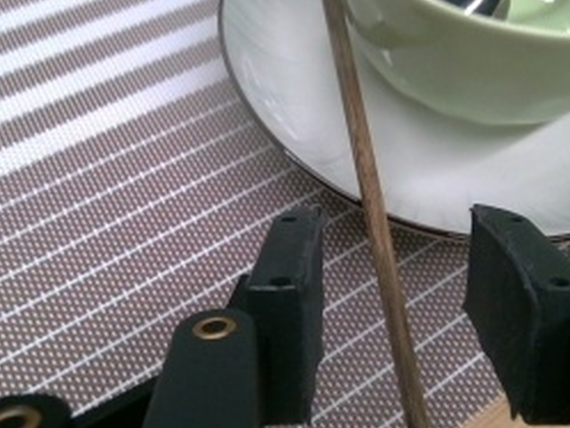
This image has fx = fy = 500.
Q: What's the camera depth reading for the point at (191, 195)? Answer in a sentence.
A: I'd say 7.0in.
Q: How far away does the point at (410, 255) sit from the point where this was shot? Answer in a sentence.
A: It's 6.4in away.
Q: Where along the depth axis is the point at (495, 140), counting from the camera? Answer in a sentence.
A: The camera is 6.8in from the point at (495, 140).
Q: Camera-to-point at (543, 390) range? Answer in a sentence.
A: The camera is 2.8in from the point at (543, 390).
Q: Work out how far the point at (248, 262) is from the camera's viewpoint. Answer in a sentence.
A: I'd say 6.5in.
